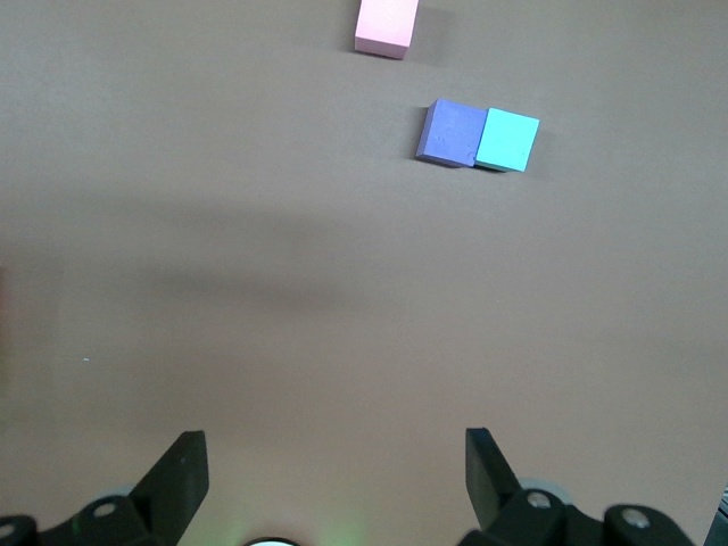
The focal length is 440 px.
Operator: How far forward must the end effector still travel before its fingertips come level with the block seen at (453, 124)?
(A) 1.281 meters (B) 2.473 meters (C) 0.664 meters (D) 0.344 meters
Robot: (D)
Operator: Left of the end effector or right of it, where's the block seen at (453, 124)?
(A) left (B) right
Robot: (B)
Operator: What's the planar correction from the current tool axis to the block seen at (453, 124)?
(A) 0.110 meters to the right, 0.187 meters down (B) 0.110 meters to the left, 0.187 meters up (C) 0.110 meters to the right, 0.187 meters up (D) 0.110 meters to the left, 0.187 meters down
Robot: (C)
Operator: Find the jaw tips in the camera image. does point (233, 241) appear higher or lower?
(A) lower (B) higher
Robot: (B)
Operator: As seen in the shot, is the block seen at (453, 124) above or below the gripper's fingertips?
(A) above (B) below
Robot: (A)
